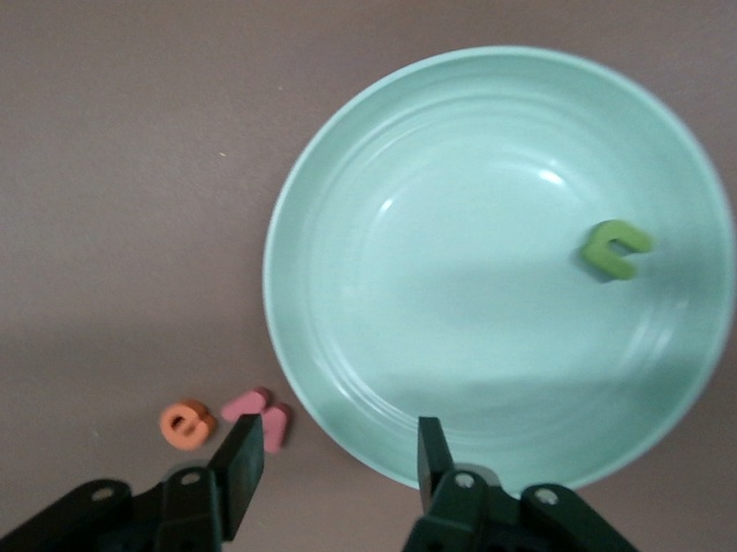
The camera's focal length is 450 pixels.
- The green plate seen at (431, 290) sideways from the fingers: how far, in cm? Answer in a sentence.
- Compared with the fingertips, the green plate seen at (431, 290) sits off to the side by 4.0 cm to the right.
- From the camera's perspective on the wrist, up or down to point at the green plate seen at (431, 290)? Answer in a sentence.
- In image space, the end effector points at the green plate seen at (431, 290) after moving up.
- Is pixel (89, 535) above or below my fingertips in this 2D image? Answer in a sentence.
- Pixel (89, 535) appears below the fingertips in the 2D image.
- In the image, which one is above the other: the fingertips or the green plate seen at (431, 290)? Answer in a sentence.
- The green plate seen at (431, 290) appears above the fingertips in the image.
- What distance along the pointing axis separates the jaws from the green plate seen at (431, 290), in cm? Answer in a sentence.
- Ignoring sideways offset, the green plate seen at (431, 290) is ahead of the fingertips along the tool axis by 5.6 cm.
